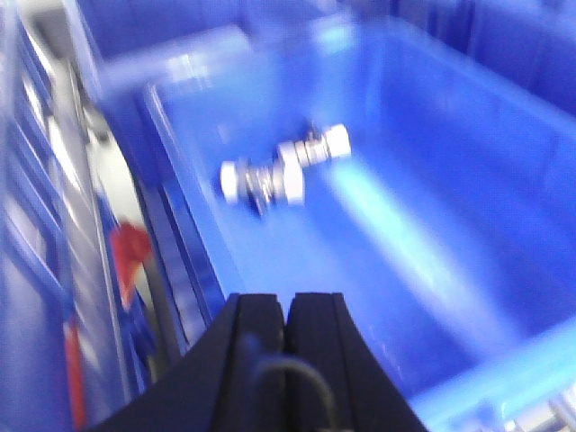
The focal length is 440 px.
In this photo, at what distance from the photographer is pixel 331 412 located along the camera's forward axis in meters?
0.073

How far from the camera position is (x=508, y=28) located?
558 millimetres

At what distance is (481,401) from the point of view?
24.5 centimetres

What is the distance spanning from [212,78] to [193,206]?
21.9 centimetres

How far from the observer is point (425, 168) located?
537 mm

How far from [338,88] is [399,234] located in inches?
8.56

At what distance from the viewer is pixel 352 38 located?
0.570 metres

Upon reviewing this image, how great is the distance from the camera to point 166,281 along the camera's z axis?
0.510m

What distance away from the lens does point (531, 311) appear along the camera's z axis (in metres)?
0.402

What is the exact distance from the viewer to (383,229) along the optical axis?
1.586 ft

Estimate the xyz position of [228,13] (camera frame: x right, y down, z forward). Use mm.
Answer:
(-97, -363, 884)

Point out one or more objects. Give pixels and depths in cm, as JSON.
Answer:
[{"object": "blue box", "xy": [451, 134], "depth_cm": 51.2}, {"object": "metal valve", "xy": [283, 171], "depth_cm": 52.7}]

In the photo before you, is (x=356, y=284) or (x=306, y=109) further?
(x=306, y=109)

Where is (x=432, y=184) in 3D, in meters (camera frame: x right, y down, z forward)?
(0.180, -0.014, 0.518)

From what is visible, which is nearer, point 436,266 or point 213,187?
point 436,266

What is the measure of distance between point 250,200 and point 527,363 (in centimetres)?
33.9

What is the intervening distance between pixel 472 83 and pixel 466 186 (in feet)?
0.361

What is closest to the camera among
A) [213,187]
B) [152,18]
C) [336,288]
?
[336,288]
